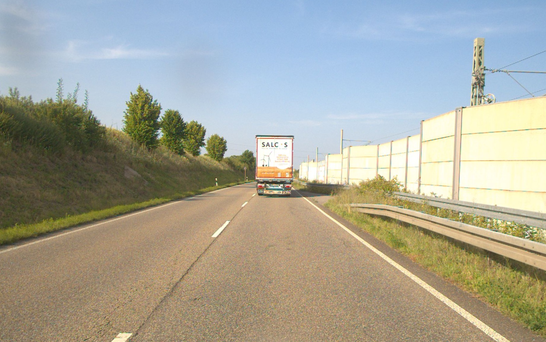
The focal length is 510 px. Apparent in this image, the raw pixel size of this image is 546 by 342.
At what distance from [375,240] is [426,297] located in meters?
5.76

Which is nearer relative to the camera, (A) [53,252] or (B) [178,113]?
(A) [53,252]

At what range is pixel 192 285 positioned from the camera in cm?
711

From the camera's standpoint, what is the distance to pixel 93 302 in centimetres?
607

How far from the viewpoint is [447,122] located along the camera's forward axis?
21.7m

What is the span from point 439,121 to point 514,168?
17.6 feet

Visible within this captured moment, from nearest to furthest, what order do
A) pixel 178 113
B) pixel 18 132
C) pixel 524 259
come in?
1. pixel 524 259
2. pixel 18 132
3. pixel 178 113

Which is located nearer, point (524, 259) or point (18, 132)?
point (524, 259)

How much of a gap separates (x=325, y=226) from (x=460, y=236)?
6.92 metres

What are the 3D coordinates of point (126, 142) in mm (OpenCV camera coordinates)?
(-13614, -2474, 47878)

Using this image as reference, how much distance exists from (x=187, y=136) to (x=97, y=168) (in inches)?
1618

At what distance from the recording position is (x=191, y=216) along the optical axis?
18205 mm

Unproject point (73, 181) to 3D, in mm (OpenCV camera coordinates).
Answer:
(-9395, 457, 24182)

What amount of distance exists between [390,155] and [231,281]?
1374 inches

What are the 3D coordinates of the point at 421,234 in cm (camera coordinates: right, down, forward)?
(350, 144, 1201)

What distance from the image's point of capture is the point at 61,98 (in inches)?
1162

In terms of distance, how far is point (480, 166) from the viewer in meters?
18.7

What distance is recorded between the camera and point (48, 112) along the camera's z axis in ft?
91.8

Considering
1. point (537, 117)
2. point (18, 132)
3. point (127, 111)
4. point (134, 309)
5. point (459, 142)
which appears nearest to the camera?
point (134, 309)

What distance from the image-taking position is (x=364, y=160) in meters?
47.5

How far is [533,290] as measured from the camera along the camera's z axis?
659cm

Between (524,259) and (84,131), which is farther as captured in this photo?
(84,131)

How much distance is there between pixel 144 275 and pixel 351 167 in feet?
141
